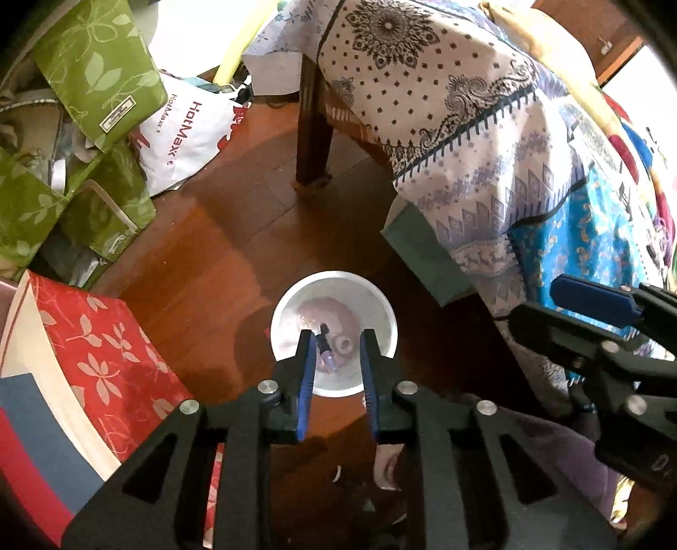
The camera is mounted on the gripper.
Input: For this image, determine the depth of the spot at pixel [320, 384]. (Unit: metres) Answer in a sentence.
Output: The camera is 0.378m from the spot at pixel [320, 384].
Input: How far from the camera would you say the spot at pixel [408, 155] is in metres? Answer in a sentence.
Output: That's 0.243m.
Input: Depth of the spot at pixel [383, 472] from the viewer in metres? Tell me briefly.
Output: About 0.429m.
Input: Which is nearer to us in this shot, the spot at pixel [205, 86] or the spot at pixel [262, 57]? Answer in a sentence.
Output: The spot at pixel [262, 57] is closest.
